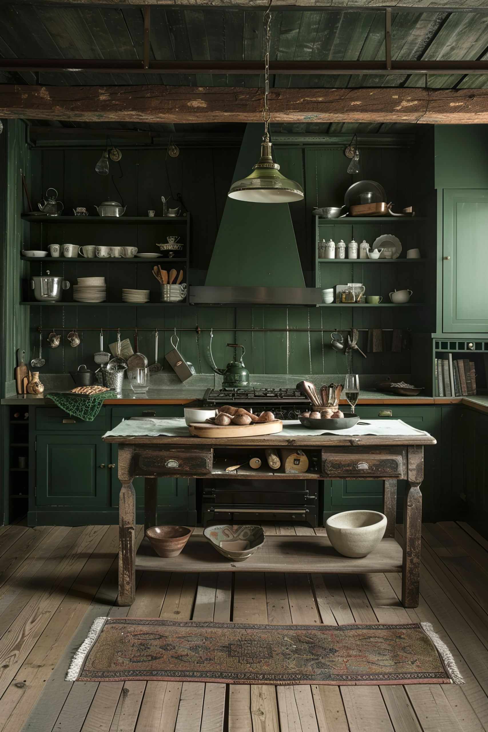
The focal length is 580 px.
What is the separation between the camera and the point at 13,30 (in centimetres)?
334

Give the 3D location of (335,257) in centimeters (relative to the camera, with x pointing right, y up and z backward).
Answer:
(78, 92, -491)

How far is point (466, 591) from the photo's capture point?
3166 millimetres

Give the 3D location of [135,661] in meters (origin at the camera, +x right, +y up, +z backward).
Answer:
(-0.46, -1.24, -2.45)

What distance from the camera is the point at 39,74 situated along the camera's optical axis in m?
3.97

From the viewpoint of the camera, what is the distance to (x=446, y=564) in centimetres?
354

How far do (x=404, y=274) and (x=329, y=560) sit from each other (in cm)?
291

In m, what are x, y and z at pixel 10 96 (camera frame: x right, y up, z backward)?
(-1.40, 1.62, -3.49)

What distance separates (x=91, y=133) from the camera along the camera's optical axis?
15.8 feet

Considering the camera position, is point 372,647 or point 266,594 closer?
point 372,647

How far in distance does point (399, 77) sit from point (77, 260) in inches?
110

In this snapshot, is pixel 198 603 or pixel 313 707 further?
pixel 198 603

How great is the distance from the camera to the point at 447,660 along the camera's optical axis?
247 cm

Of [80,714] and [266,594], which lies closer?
[80,714]

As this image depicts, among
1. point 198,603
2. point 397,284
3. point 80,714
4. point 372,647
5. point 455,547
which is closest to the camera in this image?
point 80,714

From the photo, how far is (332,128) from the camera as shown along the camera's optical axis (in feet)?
15.8

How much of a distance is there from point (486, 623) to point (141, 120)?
3431mm

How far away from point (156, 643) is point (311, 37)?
11.1 feet

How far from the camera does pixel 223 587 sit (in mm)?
3234

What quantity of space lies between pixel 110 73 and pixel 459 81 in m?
2.38

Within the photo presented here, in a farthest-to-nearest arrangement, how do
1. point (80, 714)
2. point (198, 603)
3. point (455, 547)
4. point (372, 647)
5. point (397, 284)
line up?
point (397, 284) > point (455, 547) > point (198, 603) > point (372, 647) > point (80, 714)

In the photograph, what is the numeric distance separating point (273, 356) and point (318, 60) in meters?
2.36

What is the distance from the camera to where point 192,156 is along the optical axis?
5.02 m
